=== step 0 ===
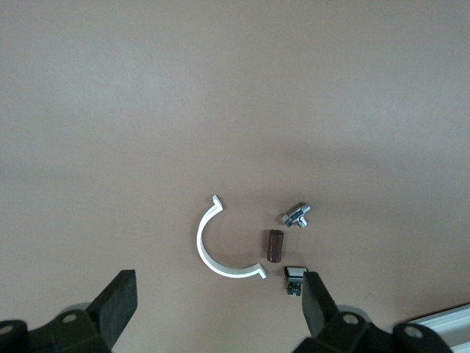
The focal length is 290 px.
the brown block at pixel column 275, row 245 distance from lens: 567 millimeters
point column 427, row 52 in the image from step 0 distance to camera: 521 millimeters
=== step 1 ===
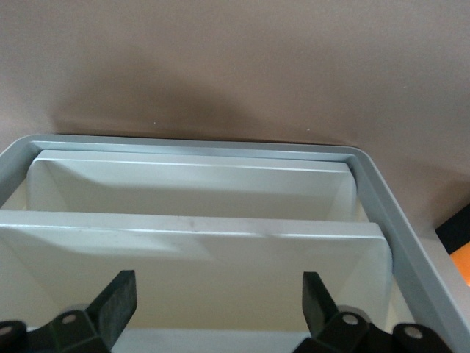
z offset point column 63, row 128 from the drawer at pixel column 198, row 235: 66 millimeters
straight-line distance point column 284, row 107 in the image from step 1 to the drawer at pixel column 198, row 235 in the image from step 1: 117 millimeters
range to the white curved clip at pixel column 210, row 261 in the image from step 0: 581 millimeters
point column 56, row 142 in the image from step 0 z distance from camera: 529 millimeters
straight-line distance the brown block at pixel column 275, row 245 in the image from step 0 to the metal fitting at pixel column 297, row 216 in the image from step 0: 73 millimeters
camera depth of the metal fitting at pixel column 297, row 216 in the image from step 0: 560 millimeters
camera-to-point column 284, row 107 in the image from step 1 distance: 218 millimeters
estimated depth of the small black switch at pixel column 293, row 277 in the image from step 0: 578 millimeters
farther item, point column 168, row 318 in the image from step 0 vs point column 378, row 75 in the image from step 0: Point column 168, row 318 in the image from step 0
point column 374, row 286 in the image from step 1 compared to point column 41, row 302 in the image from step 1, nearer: Point column 374, row 286 in the image from step 1
